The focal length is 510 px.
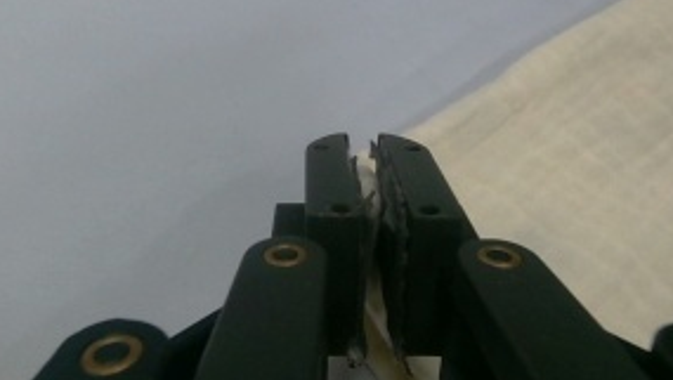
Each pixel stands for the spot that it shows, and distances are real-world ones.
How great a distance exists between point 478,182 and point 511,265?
0.042 meters

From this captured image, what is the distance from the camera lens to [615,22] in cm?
15.3

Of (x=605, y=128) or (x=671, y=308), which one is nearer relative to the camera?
(x=671, y=308)

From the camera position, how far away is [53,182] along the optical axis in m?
0.113

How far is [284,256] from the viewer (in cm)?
7.5

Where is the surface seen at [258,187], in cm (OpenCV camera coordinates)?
(-1.8, -0.1, 11.9)

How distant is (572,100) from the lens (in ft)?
0.436

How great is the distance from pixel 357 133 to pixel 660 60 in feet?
0.302

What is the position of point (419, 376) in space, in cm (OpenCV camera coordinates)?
(1.4, 3.2, 8.9)

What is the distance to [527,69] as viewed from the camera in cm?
13.6

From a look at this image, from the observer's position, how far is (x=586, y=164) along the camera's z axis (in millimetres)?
120

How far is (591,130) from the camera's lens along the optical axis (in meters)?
0.127

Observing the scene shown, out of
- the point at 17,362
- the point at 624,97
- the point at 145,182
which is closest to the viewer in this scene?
the point at 17,362

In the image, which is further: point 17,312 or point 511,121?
point 511,121

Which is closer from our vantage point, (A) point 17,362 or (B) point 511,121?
(A) point 17,362

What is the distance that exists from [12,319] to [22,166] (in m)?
0.035

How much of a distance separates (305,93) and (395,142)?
4.2 cm

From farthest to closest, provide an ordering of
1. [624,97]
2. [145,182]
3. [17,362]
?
1. [624,97]
2. [145,182]
3. [17,362]

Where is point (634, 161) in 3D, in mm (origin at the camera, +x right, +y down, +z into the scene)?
(71, -7, 123)

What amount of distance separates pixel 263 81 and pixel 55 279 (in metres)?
0.068

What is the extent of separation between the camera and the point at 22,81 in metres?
0.125

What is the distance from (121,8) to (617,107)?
0.136 m

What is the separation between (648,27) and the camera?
0.508 ft
